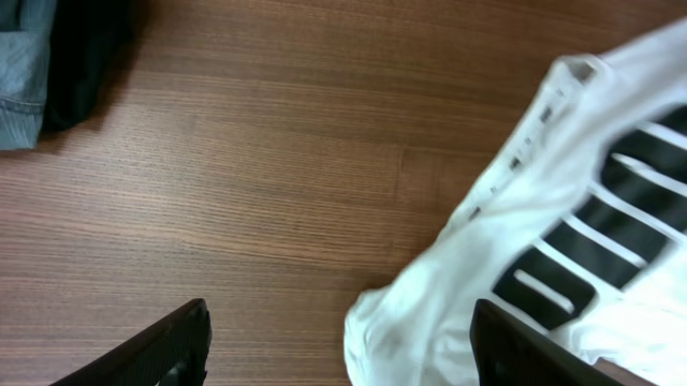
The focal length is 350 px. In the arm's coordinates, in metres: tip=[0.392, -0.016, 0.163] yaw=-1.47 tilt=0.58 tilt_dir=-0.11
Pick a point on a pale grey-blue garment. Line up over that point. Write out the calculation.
Pale grey-blue garment: at (17, 100)
Spot straight below the gripper: (312, 262)
Gap right in the picture ≈ -0.181 m
Gap up in the picture ≈ 0.100 m
Picture right, in the arm's axes = (cos(yaw), sin(yaw)) = (cos(-1.47), sin(-1.47)) = (0.101, -0.995)
Picture up, in the arm's axes = (-sin(yaw), cos(yaw)) = (0.995, 0.101)
Move = gap right * picture right + gap up * picture up = -0.181 * (0.101, -0.995) + 0.100 * (0.995, 0.101) = (0.081, 0.190) m
New position = tip + move = (0.392, -0.016) + (0.081, 0.190) = (0.473, 0.174) m
Length of the move = sqrt(0.081^2 + 0.190^2) = 0.207 m
Lined up to begin with (within 0.02 m)? 0.207 >= 0.02, so no
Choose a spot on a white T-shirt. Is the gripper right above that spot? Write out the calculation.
White T-shirt: at (559, 246)
Spot straight below the gripper: (312, 262)
Gap right in the picture ≈ 0.203 m
Gap up in the picture ≈ 0.013 m
Picture right, in the arm's axes = (cos(yaw), sin(yaw)) = (cos(-1.47), sin(-1.47)) = (0.101, -0.995)
Picture up, in the arm's axes = (-sin(yaw), cos(yaw)) = (0.995, 0.101)
Move = gap right * picture right + gap up * picture up = 0.203 * (0.101, -0.995) + 0.013 * (0.995, 0.101) = (0.033, -0.201) m
New position = tip + move = (0.392, -0.016) + (0.033, -0.201) = (0.425, -0.217) m
Length of the move = sqrt(0.033^2 + (-0.201)^2) = 0.204 m
Lined up (within 0.02 m)? 0.204 >= 0.02, so no
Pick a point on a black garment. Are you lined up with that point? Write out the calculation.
Black garment: at (91, 27)
Spot straight below the gripper: (312, 262)
Gap right in the picture ≈ -0.156 m
Gap up in the picture ≈ 0.161 m
Picture right, in the arm's axes = (cos(yaw), sin(yaw)) = (cos(-1.47), sin(-1.47)) = (0.101, -0.995)
Picture up, in the arm's axes = (-sin(yaw), cos(yaw)) = (0.995, 0.101)
Move = gap right * picture right + gap up * picture up = -0.156 * (0.101, -0.995) + 0.161 * (0.995, 0.101) = (0.144, 0.171) m
New position = tip + move = (0.392, -0.016) + (0.144, 0.171) = (0.536, 0.155) m
Length of the move = sqrt(0.144^2 + 0.171^2) = 0.224 m
Lined up (within 0.02 m)? 0.224 >= 0.02, so no
